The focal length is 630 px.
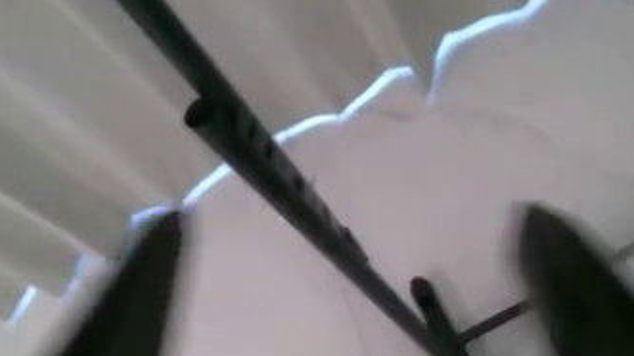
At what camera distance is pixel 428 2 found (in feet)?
3.992

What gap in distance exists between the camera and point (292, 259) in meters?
1.217

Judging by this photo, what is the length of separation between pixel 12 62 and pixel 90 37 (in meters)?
0.164

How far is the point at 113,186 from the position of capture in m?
1.350

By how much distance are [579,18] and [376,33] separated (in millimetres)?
387

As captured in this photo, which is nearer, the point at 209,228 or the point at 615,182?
the point at 615,182

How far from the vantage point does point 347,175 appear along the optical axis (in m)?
1.267

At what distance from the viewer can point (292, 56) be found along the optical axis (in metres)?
1.222

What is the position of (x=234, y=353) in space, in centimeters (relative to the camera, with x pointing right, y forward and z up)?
(-15.7, 116.2, -33.6)

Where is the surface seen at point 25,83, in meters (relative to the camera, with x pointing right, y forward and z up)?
(-0.507, 1.091, 0.164)

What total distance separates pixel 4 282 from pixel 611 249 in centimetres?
125.2

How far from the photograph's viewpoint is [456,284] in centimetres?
104.8

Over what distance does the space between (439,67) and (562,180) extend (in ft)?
1.207

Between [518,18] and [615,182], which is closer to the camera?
[615,182]

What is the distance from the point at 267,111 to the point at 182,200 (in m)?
0.294

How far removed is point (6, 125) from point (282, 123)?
1.770ft

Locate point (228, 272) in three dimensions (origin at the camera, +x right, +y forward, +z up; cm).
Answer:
(-18.0, 126.5, -19.6)

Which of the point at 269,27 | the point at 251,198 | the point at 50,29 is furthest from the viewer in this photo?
the point at 251,198

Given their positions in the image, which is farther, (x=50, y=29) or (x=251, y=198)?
(x=251, y=198)

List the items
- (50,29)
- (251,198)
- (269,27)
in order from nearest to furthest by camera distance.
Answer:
(50,29) → (269,27) → (251,198)

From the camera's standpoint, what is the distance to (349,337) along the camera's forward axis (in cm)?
107.9

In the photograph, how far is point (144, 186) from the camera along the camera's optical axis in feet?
4.496

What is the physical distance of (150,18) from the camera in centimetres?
35.6
